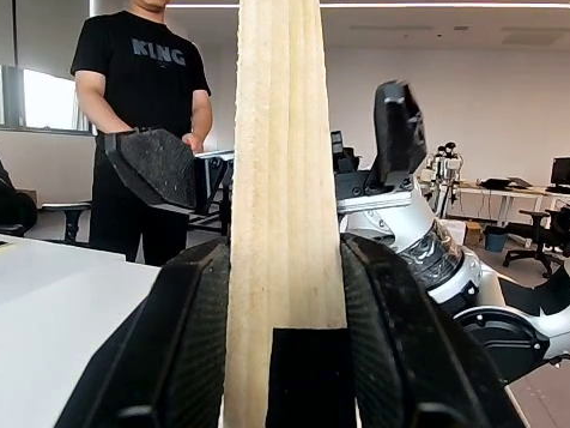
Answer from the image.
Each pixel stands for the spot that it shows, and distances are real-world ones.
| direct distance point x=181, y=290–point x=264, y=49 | 0.089 meters. |
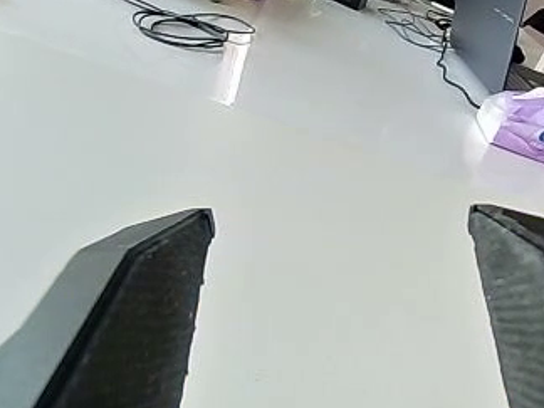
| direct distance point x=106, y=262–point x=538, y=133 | 0.611 meters. |
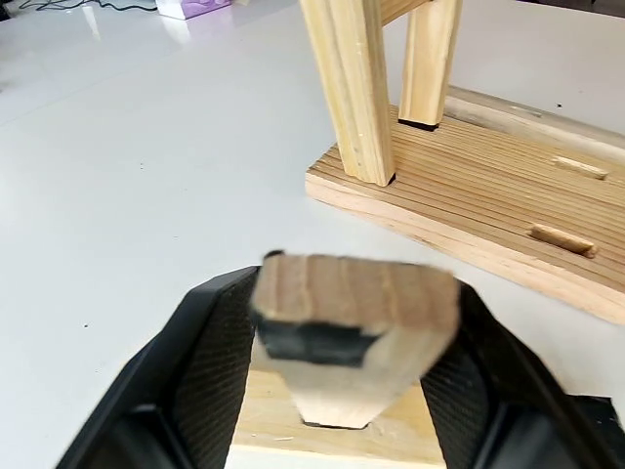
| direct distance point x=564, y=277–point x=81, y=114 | 0.511 meters. |
